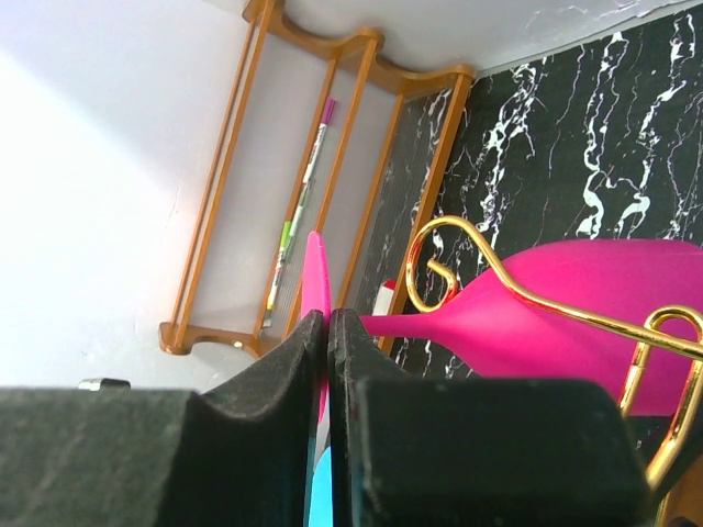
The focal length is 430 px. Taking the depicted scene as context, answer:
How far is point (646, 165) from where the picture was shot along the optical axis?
38.4 centimetres

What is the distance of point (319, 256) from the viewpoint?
0.509 ft

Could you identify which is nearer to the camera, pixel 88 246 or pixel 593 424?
pixel 593 424

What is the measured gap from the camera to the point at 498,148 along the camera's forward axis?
1.778 ft

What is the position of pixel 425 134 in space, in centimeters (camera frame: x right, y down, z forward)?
(11.6, -21.0, 68.1)

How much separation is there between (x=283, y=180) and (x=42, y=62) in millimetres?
349

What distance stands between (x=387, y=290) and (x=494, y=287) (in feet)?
1.580

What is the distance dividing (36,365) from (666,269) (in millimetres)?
724

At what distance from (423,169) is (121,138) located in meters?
0.439

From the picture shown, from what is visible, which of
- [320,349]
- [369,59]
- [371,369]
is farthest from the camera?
[369,59]

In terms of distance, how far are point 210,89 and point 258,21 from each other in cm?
12.0

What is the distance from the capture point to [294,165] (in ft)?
2.339

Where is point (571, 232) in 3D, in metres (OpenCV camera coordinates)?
(0.222, -0.036, 0.435)

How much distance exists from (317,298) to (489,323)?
71mm

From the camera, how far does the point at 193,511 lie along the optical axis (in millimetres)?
40

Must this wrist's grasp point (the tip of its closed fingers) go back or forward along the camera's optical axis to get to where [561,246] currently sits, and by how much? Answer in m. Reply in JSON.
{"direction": "forward", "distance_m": 0.040}

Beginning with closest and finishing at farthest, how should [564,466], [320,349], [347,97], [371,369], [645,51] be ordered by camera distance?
[564,466], [371,369], [320,349], [645,51], [347,97]

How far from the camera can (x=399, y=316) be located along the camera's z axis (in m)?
0.180

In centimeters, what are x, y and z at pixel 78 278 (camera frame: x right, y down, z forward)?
(-38.6, 1.5, 60.4)

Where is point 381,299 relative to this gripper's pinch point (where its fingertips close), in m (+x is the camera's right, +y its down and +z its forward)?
(0.053, 0.032, 0.518)

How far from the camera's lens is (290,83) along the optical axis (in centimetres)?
68.5

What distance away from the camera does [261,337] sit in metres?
0.702

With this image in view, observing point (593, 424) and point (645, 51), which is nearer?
point (593, 424)

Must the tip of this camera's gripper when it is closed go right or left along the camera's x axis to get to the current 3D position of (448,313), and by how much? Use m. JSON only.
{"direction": "right", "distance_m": 0.048}

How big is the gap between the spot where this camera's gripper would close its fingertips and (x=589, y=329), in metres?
0.099

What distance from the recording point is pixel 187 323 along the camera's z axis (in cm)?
58.4

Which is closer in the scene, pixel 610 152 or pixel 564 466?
pixel 564 466
